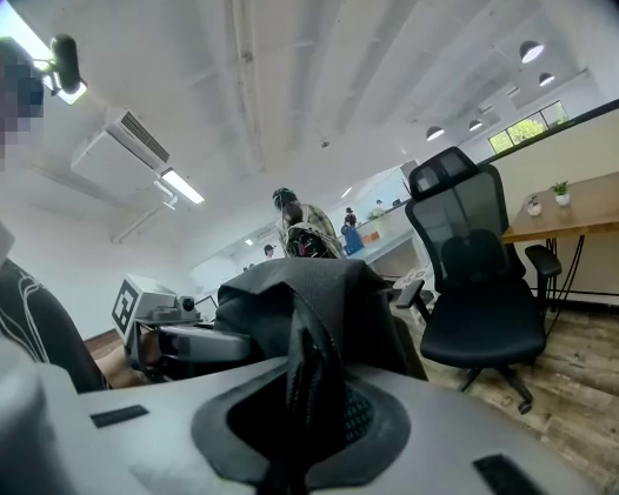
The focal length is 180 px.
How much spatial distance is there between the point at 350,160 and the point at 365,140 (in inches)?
25.27

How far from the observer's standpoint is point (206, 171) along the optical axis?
294.5cm

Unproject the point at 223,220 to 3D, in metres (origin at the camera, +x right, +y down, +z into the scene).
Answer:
(-1.993, -0.647, 3.888)

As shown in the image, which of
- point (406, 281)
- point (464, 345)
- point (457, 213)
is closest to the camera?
point (464, 345)

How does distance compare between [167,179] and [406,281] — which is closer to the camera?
[406,281]

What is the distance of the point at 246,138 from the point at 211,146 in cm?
61.6

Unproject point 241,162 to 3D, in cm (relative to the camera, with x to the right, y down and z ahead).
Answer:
(-134.2, -170.7, 330.0)

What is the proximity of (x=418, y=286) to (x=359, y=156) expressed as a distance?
4.30 metres

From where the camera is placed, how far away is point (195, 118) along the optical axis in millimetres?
1947

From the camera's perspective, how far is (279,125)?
2.95 m

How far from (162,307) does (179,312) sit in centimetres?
2.3

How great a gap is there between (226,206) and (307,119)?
2489 millimetres

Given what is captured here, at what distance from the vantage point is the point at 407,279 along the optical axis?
4.492ft

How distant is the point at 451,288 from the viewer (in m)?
0.81

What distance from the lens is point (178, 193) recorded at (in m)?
2.48

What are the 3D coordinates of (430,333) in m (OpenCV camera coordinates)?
(0.541, 0.375, 0.648)

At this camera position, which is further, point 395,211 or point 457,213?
point 395,211

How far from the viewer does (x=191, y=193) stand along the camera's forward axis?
8.386ft

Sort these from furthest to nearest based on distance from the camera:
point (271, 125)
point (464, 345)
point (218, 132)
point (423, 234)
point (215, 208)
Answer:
point (215, 208) → point (271, 125) → point (218, 132) → point (423, 234) → point (464, 345)

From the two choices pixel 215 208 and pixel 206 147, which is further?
pixel 215 208

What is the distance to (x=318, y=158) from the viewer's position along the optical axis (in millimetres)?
3974

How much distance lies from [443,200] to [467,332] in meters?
0.64

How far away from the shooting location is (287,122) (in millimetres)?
2976
